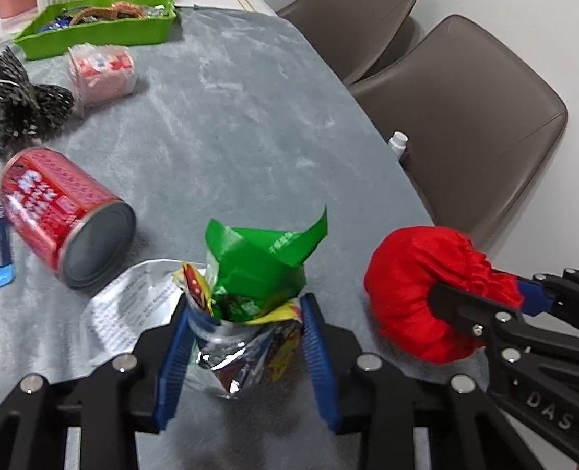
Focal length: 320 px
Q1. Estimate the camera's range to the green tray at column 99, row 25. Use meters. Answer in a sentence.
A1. The green tray at column 99, row 25 has a depth from the camera of 0.299 meters.

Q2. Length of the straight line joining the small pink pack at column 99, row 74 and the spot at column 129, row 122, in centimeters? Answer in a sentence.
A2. Measured in 3D, the distance from the small pink pack at column 99, row 74 to the spot at column 129, row 122 is 5.9 centimeters.

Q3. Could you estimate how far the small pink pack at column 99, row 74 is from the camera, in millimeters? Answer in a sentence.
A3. The small pink pack at column 99, row 74 is at a depth of 238 millimeters.

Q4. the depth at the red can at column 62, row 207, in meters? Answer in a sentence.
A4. The red can at column 62, row 207 sits 0.139 meters from the camera.

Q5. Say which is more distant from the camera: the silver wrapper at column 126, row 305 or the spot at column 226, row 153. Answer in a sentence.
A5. Checking the silver wrapper at column 126, row 305 against the spot at column 226, row 153, the farther from the camera turns out to be the spot at column 226, row 153.

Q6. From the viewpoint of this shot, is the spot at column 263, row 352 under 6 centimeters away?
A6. nope

